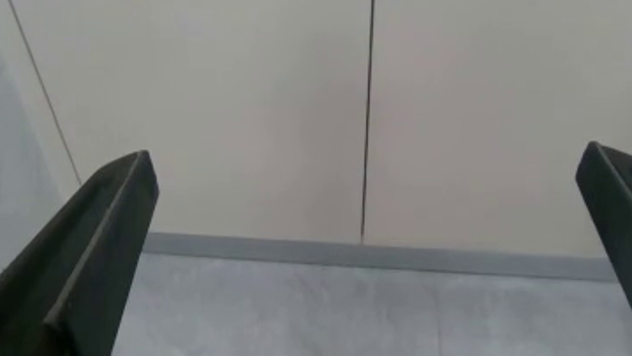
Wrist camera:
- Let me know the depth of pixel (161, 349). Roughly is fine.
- 89 cm
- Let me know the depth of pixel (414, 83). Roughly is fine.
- 67 cm
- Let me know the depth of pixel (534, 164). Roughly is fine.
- 73 cm
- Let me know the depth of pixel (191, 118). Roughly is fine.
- 75 cm
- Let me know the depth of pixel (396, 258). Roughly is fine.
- 97 cm
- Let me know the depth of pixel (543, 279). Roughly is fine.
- 95 cm
